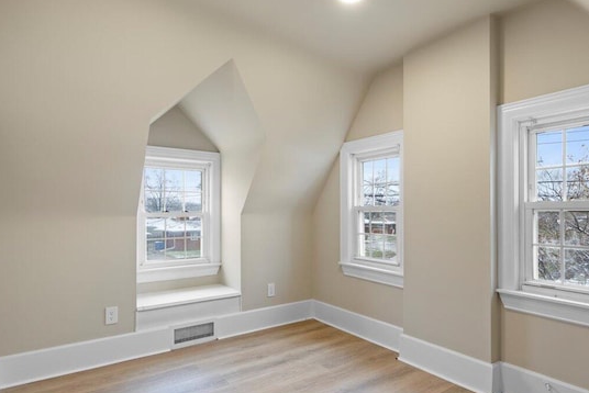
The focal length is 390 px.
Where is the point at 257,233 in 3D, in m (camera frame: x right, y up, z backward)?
(-0.37, -0.37, -3.95)

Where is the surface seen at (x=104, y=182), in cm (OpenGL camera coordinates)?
(-142, 10, -298)

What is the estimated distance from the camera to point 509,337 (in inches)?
98.7

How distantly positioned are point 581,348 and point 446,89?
1.83 meters

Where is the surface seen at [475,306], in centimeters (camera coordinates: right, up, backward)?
(122, -75, -259)

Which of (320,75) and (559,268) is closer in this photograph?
(559,268)

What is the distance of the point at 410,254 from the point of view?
305 cm

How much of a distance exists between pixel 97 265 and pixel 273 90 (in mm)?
1930

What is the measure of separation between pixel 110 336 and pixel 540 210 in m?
3.24

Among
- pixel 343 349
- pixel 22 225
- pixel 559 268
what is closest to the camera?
pixel 559 268

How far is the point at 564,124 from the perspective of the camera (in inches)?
91.9

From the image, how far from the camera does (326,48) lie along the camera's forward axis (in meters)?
2.98

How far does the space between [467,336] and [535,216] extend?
36.2 inches

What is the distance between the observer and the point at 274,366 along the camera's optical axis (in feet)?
9.82

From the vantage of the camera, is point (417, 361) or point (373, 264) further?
point (373, 264)

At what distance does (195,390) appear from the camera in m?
2.62

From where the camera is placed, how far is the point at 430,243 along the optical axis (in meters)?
2.89

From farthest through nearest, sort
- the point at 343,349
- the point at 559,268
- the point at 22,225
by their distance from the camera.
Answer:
1. the point at 343,349
2. the point at 22,225
3. the point at 559,268

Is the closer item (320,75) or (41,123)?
(41,123)

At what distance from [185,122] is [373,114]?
5.94ft

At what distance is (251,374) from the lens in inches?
112

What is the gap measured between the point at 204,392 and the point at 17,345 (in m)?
1.38

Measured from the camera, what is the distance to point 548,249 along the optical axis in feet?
7.96
